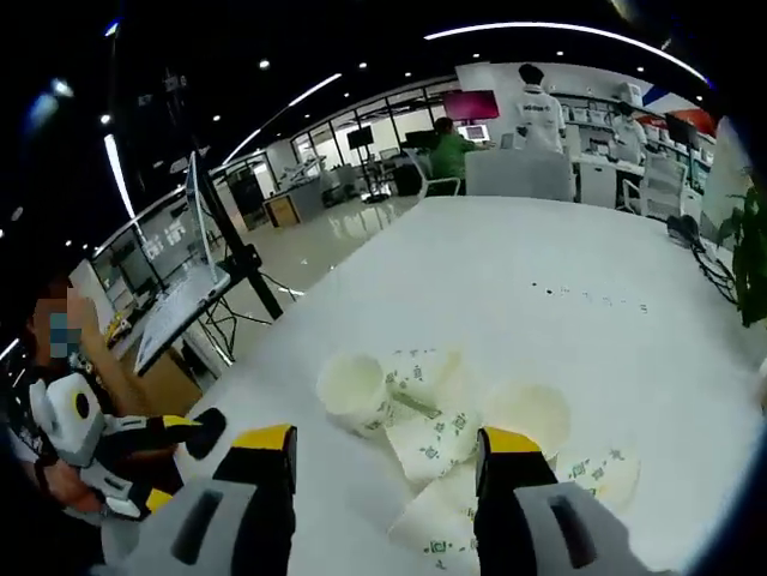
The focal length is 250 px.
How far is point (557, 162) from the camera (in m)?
0.639
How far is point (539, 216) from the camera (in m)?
0.620
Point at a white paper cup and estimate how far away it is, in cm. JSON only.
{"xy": [352, 393], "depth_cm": 23.2}
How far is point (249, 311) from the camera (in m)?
2.208
